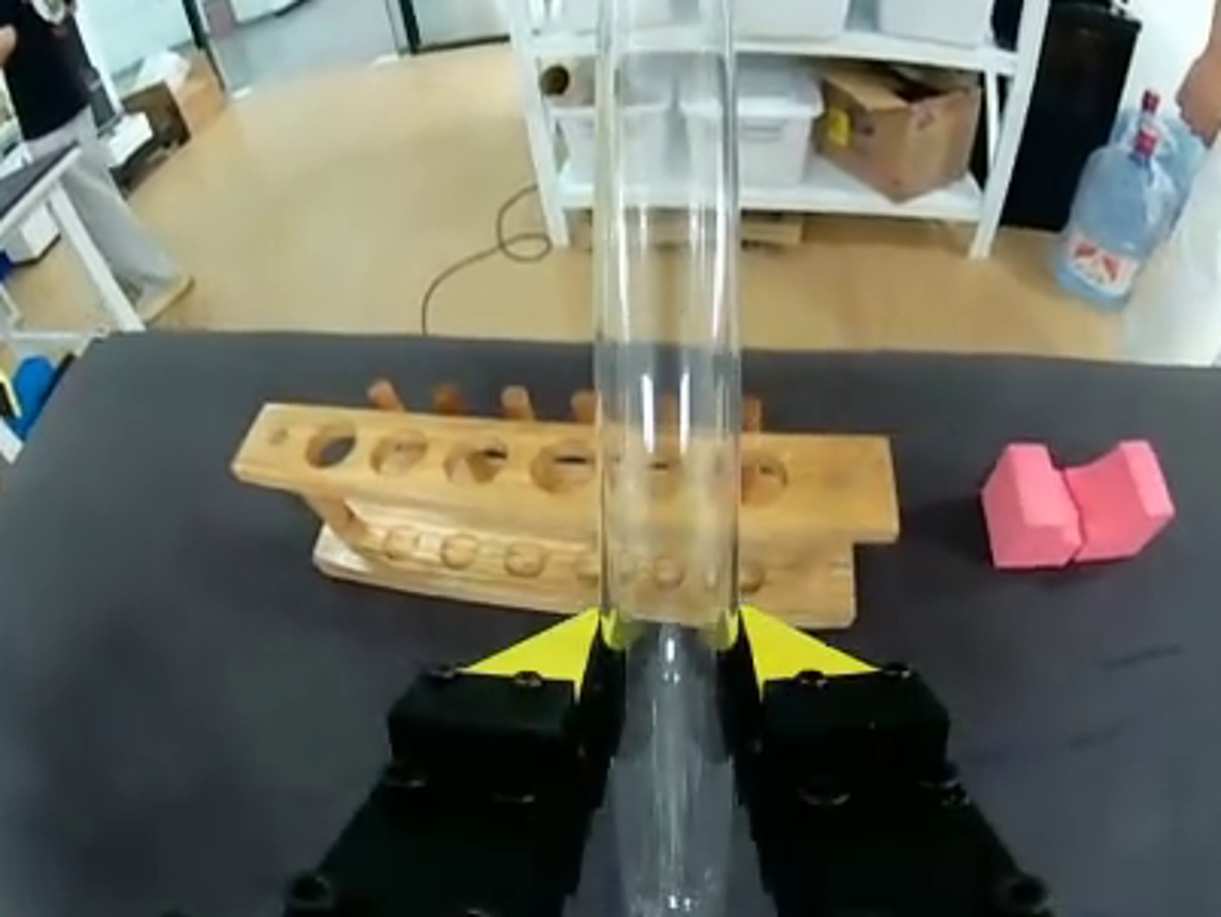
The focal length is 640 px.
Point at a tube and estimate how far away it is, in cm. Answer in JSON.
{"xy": [663, 198], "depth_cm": 9.0}
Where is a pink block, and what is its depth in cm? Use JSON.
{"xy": [1028, 508], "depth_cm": 23.6}
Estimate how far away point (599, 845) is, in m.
0.179
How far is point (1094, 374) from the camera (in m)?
0.329
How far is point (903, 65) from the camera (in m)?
1.409
